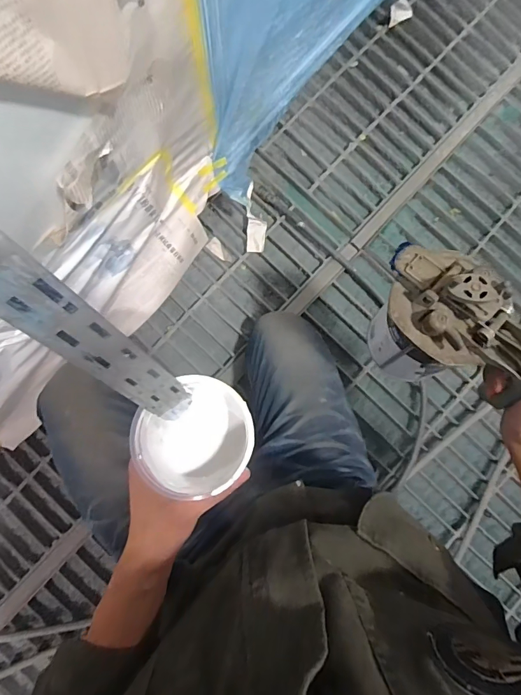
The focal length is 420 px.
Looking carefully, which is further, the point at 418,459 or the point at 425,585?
the point at 418,459

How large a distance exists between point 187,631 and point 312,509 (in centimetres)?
18.5

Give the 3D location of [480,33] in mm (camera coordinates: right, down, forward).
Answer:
(499, -711, 942)

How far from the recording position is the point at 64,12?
275 mm

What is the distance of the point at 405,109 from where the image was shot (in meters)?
0.933

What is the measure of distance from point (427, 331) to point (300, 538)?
0.746 feet

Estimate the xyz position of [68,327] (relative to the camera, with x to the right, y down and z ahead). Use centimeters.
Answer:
(-9.9, -1.0, 21.5)

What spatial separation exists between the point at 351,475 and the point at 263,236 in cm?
53.2

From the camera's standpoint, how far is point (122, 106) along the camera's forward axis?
0.409 m

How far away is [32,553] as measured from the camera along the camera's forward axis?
865 mm

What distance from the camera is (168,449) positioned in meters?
0.334

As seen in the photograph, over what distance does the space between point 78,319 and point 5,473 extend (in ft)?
2.697

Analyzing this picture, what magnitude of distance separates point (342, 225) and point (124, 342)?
76.1cm

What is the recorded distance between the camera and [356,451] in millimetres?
624

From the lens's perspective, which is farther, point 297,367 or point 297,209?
point 297,209

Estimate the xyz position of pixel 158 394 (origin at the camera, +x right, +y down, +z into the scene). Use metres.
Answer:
(-0.073, 0.033, 0.297)

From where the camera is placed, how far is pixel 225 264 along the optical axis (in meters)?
0.907

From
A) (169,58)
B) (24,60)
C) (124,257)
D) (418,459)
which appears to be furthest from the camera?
(418,459)

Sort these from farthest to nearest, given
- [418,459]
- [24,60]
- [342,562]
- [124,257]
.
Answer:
1. [418,459]
2. [124,257]
3. [342,562]
4. [24,60]

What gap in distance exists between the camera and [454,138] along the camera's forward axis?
3.036ft

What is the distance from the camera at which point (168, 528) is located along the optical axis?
323 mm

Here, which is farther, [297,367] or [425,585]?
[297,367]

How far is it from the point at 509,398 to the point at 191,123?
19.93 inches
